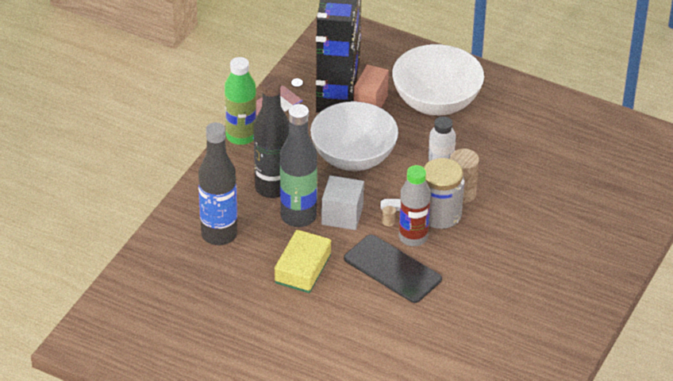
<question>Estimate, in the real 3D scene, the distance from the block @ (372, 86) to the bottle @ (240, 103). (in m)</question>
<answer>0.24</answer>
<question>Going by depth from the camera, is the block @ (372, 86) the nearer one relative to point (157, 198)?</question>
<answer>Yes.</answer>
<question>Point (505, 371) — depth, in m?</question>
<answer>3.29</answer>
